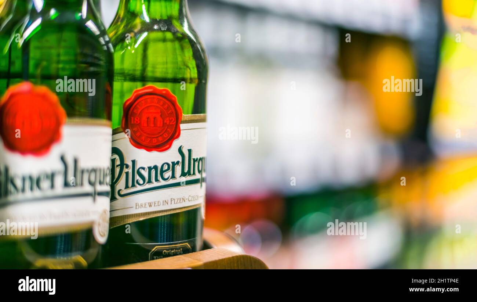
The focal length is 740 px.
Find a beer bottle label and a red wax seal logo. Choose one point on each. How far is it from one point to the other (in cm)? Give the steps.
Beer bottle label: pixel (157, 158), depth ≈ 45.2 cm
Red wax seal logo: pixel (152, 118), depth ≈ 45.0 cm
Gap across the image ≈ 2.4 cm
Depth gap = 45.2 - 45.0 = 0.2 cm
Straight-line distance = sqrt(gap across the image^2 + depth gap^2) = sqrt(2.4^2 + 0.2^2) = 2.4 cm
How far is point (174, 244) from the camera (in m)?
0.462
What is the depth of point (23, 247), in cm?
39.9
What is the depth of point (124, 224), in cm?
45.1
